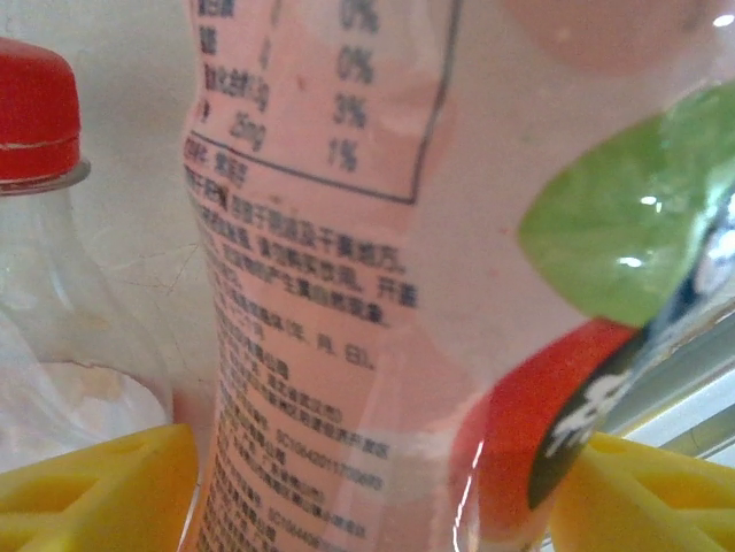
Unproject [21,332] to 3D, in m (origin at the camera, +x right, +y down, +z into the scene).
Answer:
(-0.097, 0.016, 0.128)

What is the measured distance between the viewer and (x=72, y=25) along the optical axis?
9.4 centimetres

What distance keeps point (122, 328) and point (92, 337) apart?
0.011 m

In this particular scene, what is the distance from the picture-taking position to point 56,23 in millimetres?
95

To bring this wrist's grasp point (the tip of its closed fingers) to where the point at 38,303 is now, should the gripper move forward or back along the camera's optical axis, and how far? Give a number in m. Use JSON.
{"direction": "forward", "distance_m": 0.030}

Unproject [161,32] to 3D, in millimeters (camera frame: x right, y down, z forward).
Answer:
(-41, -51, 92)

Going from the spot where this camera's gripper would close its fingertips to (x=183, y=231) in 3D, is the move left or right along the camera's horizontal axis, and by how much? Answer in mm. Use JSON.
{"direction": "left", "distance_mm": 44}

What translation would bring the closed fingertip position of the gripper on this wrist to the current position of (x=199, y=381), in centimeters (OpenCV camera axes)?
(-4.6, -0.6, 3.3)

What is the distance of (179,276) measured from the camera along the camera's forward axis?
0.114 meters

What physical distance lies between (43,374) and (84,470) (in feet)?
0.265

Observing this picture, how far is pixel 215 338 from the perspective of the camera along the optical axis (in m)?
0.119

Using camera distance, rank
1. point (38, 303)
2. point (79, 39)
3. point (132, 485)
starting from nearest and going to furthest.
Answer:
point (132, 485) → point (79, 39) → point (38, 303)

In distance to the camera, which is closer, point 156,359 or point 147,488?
point 147,488

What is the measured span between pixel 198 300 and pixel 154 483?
0.051 meters

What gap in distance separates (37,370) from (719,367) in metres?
0.181

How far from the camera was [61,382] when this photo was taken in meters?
0.133

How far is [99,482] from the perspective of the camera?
0.067m

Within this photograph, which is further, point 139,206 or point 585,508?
point 139,206

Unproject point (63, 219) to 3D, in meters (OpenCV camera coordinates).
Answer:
(-0.075, -0.015, 0.112)

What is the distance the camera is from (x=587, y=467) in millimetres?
73

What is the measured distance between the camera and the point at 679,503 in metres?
0.071

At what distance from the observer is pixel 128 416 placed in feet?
0.441

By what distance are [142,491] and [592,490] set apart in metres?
0.071

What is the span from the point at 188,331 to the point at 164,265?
1.9 centimetres

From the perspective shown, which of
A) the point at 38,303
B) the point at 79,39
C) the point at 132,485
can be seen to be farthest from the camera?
the point at 38,303

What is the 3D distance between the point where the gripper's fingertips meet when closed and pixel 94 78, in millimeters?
99
